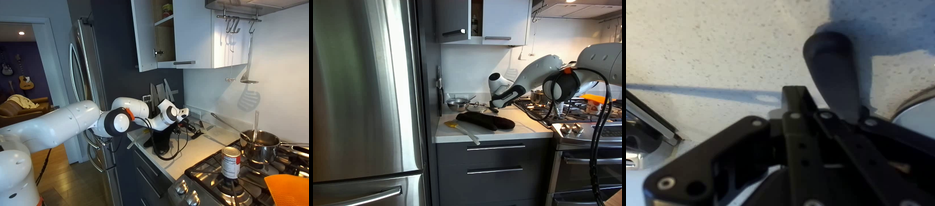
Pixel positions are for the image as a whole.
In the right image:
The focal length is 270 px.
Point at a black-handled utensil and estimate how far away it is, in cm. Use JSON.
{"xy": [834, 66], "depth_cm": 16.6}
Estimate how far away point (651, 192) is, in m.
0.080
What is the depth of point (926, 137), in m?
0.110
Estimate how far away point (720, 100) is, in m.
0.287
